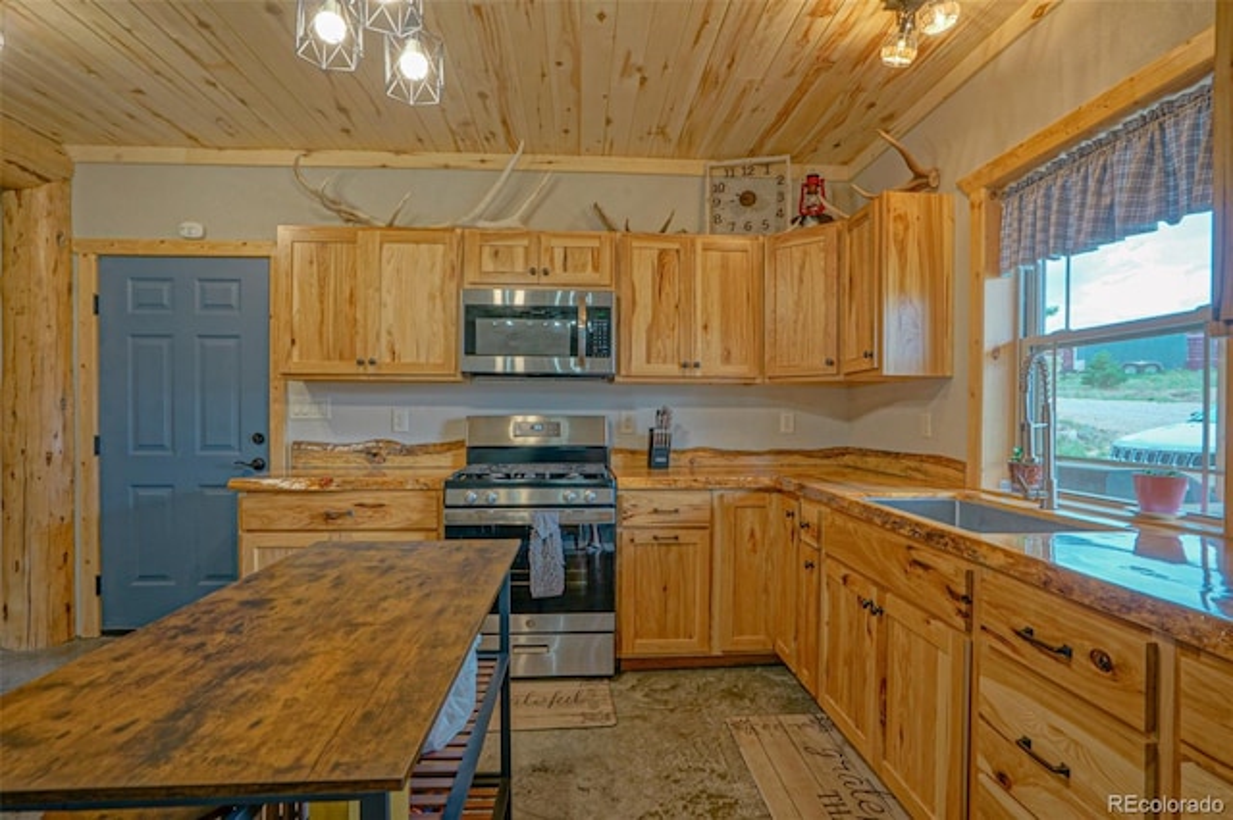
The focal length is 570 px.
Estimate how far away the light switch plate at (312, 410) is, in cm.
325.4
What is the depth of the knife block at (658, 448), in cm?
322.5
